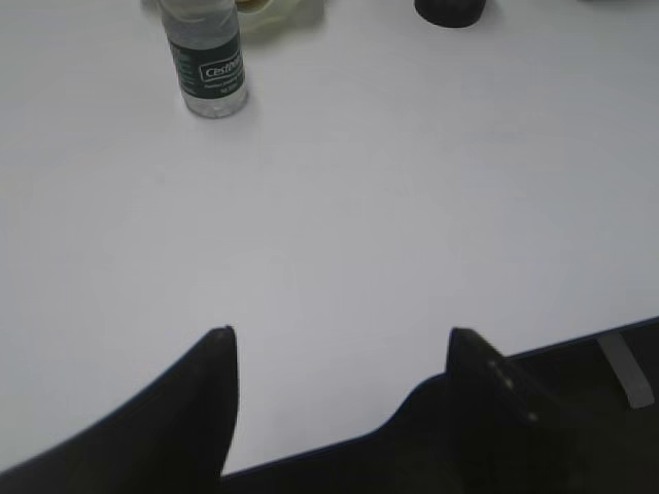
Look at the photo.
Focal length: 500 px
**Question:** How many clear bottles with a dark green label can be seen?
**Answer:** One

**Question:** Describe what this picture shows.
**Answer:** A mostly empty white table seen from above a dark gripper, with a clear labelled bottle and a few partly visible things along the far side.

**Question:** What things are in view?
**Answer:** White table, clear bottle, pale yellow object, black object, dark gripper fingers

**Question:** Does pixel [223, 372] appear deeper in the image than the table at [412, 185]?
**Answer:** no

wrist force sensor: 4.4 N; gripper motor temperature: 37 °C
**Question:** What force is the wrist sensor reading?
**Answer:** 4.4 N

